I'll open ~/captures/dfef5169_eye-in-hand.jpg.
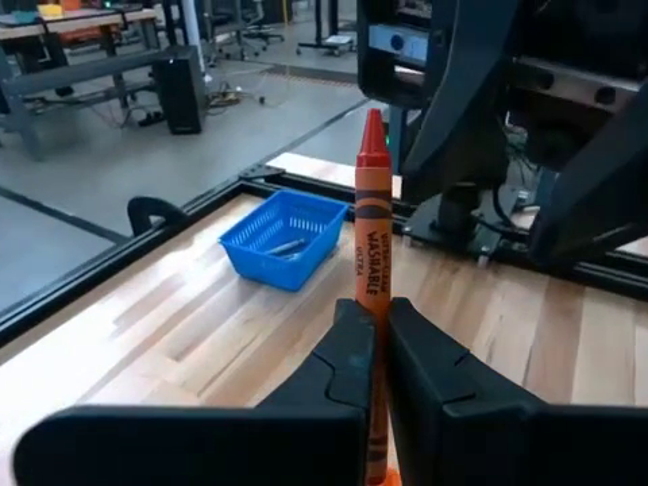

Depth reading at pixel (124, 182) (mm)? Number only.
2790
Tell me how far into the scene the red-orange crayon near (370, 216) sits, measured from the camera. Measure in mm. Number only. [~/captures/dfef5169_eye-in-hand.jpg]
96
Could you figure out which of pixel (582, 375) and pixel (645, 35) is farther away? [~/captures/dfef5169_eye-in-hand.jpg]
pixel (582, 375)
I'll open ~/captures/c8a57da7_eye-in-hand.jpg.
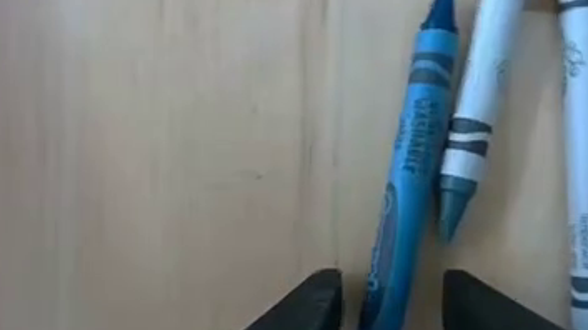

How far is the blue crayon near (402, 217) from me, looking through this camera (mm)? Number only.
100
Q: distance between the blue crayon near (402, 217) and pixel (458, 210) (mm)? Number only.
12
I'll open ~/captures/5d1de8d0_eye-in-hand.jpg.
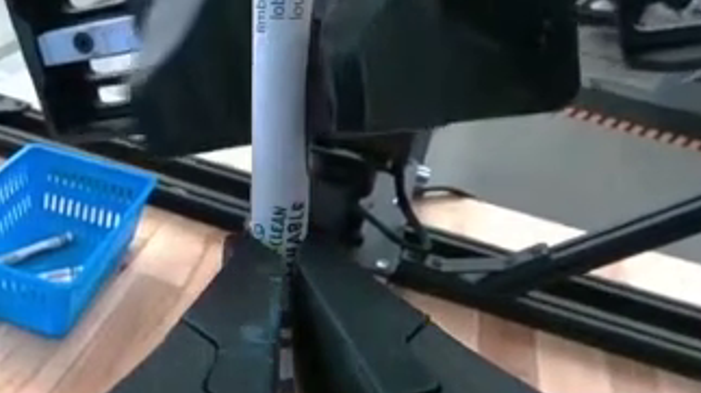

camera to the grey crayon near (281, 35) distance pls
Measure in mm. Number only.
93
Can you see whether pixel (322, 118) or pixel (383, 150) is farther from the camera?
pixel (383, 150)
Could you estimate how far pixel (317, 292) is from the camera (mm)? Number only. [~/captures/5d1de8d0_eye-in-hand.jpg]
84
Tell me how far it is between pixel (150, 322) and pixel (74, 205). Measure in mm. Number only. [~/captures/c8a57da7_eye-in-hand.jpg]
27
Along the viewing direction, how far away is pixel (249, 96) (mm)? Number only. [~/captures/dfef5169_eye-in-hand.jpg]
4291
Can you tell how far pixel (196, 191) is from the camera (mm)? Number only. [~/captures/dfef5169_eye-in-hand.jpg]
2674
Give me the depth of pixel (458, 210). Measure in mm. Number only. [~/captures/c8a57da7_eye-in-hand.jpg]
102
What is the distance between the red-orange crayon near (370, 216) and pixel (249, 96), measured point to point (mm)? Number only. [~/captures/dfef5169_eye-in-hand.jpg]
4490
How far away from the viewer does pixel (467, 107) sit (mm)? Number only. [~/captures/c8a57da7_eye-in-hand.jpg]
102
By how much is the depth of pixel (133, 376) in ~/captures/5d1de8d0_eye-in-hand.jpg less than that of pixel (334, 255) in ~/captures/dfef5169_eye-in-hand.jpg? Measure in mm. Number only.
543
